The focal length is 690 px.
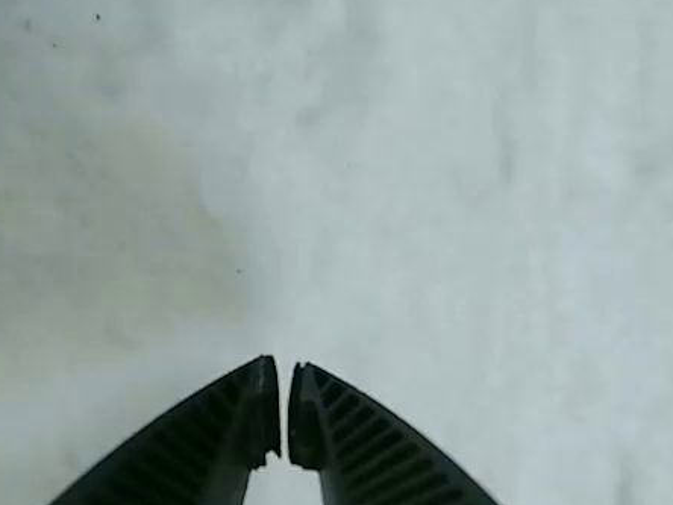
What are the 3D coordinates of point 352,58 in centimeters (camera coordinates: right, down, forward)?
(0.3, -3.8, 13.8)

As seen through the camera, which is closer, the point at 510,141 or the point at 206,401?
the point at 206,401

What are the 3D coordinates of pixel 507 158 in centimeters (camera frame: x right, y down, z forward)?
(3.5, -1.9, 14.7)

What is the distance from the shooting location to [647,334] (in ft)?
0.522

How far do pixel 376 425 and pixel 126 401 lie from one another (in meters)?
0.065

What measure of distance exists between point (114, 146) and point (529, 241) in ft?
0.292

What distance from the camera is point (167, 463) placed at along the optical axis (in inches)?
3.85

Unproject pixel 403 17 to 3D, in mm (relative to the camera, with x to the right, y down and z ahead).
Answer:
(13, -46, 138)

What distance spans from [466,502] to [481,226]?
2.74 inches

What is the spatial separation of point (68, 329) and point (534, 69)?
11.1 centimetres

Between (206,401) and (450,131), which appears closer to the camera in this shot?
(206,401)

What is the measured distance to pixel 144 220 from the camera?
140 mm

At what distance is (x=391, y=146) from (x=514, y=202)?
29 millimetres

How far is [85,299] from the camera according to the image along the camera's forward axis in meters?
0.143

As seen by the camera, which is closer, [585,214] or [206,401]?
[206,401]

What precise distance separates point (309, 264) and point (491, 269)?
39mm

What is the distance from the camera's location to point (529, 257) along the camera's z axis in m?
0.152

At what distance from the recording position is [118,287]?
0.468 ft

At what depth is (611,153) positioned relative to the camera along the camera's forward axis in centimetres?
14.9

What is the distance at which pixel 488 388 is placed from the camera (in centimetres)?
15.7

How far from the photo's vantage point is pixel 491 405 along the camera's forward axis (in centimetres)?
15.8
